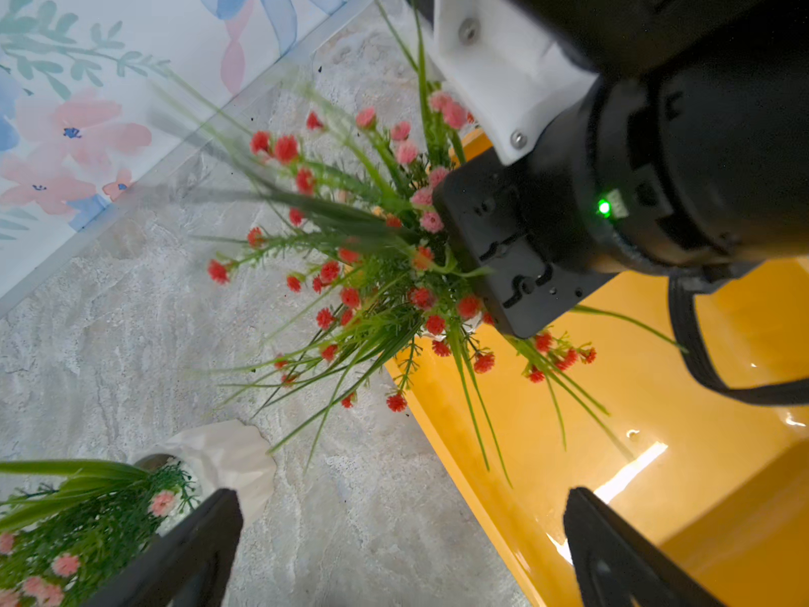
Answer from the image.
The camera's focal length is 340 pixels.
- how much sideways and how much vertical for the gripper to target the red-flowered potted gypsophila @ (48, 542)
- 6.8 inches left, then 3.2 inches down
- Robot, how far forward along the tool axis is the red-flowered potted gypsophila @ (48, 542) from your fingertips?
- 1.5 inches
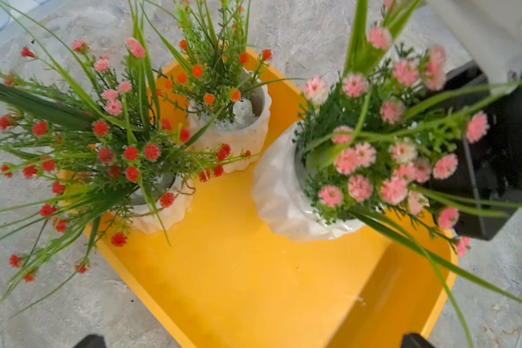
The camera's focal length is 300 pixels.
- how much sideways and how much vertical for the gripper to target the red-flowered potted gypsophila @ (222, 95)
- 1.0 inches left, then 1.1 inches up
- Robot, how far forward along the tool axis is the white faceted pot @ (286, 210) from your fingertips?
- 5.0 inches
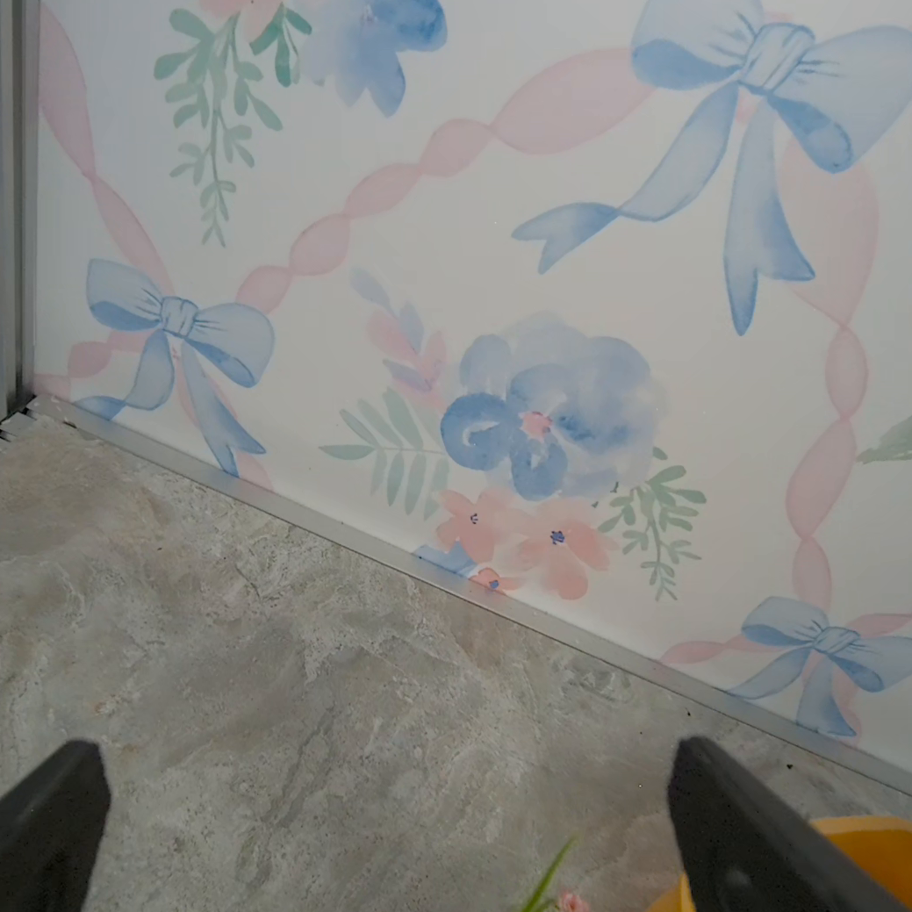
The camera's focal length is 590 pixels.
- Robot, how far forward along the tool axis is the foliage @ (657, 507) from your fingertips?
- 12.0 inches
